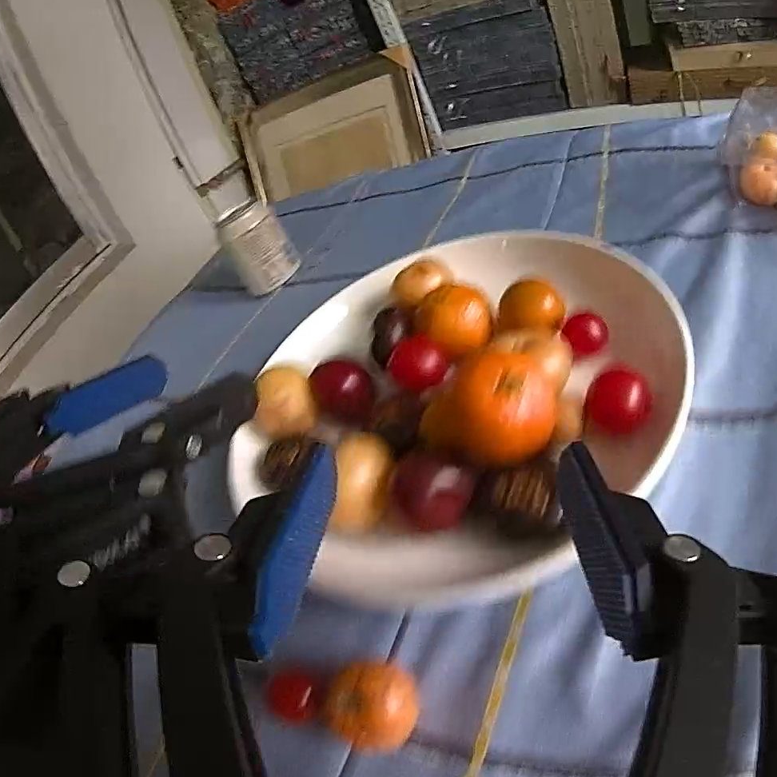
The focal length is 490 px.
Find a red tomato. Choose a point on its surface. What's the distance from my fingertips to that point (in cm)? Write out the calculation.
Where the fingertips would meet: at (449, 467), depth ≈ 12.9 cm
Red tomato: at (619, 402), depth ≈ 20.2 cm
Forward = object depth − fingertip depth = 20.2 − 12.9 = 7.3 cm
Right of the fingertips ≈ 7.4 cm
Down from the fingertips ≈ -0.6 cm
Distance = √(forward² + right² + down²) = √(7.3² + 7.4² + (-0.6)²) = 10.4 cm
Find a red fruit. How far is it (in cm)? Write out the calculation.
Pixel: (420, 365)
Edges: (398, 383), (437, 345)
Span in pixels = √((437 − 398)² + (383 − 345)²) = 54 px
Real span ≈ 2.9 cm
Distance = focal length × real span ÷ span in pixels = 490 × 2.9 ÷ 54 = 26.3 cm
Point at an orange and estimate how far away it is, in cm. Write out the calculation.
Pixel: (455, 315)
Edges: (437, 343), (479, 290)
Span in pixels = √((479 − 437)² + (343 − 290)²) = 68 px
Real span ≈ 3.9 cm
Distance = focal length × real span ÷ span in pixels = 490 × 3.9 ÷ 68 = 28.1 cm
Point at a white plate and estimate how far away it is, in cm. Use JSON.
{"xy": [468, 564], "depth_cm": 19.0}
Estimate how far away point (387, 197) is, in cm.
55.7
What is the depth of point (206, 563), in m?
0.07
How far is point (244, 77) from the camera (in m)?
1.45
